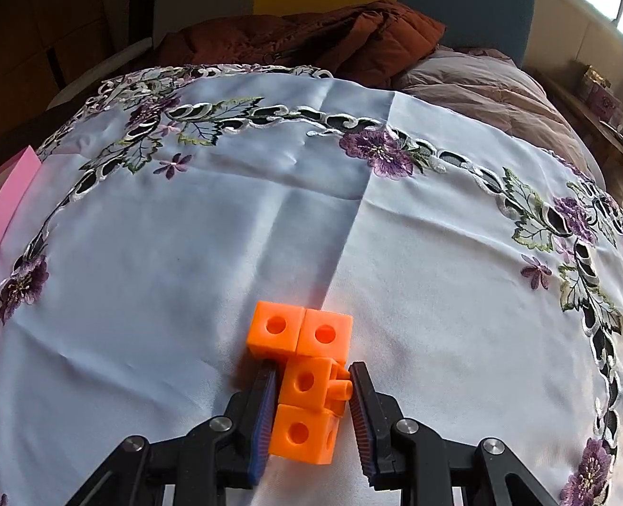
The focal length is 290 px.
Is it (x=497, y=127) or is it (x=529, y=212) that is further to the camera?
(x=497, y=127)

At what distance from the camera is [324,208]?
17.0 centimetres

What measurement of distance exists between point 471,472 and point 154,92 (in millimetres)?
416

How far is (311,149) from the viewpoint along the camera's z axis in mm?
203

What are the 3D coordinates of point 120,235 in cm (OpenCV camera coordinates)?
(-11.6, -1.5, 15.1)

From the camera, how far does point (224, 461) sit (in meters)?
0.06

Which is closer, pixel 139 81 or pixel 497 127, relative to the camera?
pixel 139 81

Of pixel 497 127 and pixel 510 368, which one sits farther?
pixel 497 127

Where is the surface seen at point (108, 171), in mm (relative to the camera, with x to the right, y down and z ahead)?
(-160, -71, 186)

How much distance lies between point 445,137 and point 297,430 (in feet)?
0.85

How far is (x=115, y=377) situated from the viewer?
10.4 cm

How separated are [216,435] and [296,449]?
0.04m

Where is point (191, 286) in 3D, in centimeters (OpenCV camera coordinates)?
(-6.0, 1.5, 13.6)

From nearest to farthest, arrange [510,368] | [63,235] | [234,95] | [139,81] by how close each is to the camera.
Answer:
[510,368] < [63,235] < [234,95] < [139,81]

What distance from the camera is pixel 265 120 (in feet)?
0.74

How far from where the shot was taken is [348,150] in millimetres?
205

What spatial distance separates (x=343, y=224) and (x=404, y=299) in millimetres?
54

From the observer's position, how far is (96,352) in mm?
110

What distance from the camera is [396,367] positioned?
0.12 m

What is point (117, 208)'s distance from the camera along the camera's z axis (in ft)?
0.54

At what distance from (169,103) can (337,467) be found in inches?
13.02

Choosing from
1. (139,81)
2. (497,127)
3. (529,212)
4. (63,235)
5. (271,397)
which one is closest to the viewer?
(271,397)
